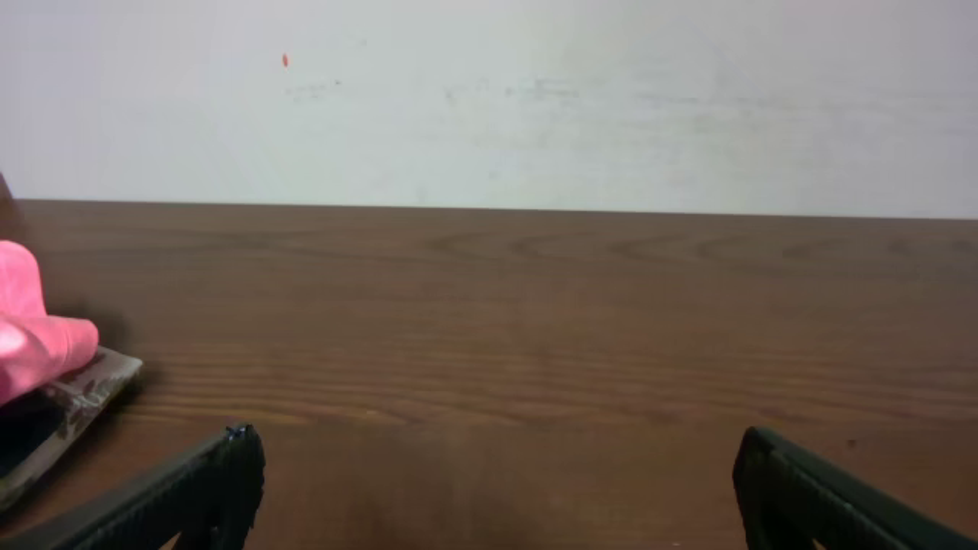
Question: What's the left-right separation from the fingertips to the fabric at (49, 342)? Give it in meters. Roughly is fine. Just the number. Use signs: + is left.
Answer: 0.21

Question: How far is the fabric at (49, 342) beyond where the jaws currently end, along the gripper axis? Give it in meters. Roughly is fine. Just the number.
Answer: 0.12

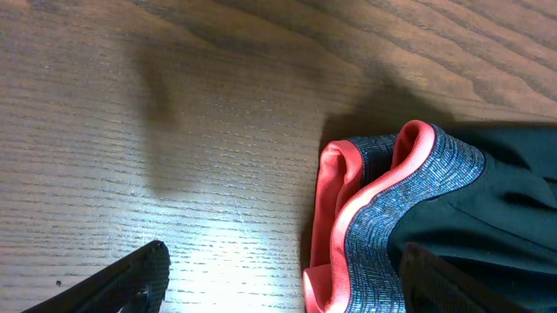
Question: What's the left-right separation from the fingertips to the black fabric at (486, 225)? Give it in meters. Roughly is fine. Just the number. Count left as positive.
Answer: -0.14

Question: How far is the black fabric at (486, 225) beyond where the jaws currently end, along the gripper axis? Give it in meters. Roughly is fine. Just the number.
Answer: 0.08

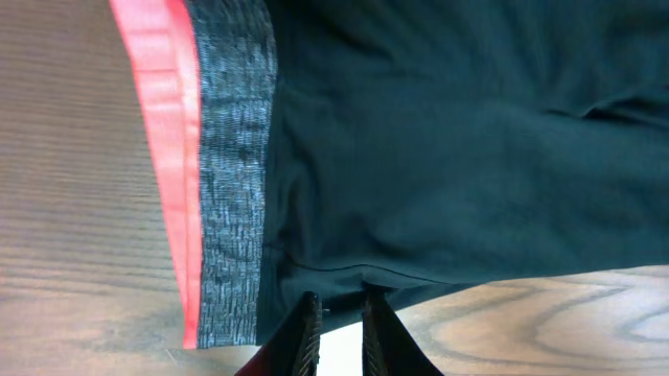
Question: What's the left-right separation from the fingertips to the black fabric at (467, 151)? Give it in meters. Roughly is fine. Just the number. Count left as positive.
Answer: -0.08

Question: How far is the black fabric at (467, 151) beyond where the jaws currently end, along the gripper axis? Give it in meters. Roughly is fine. Just the number.
Answer: 0.13

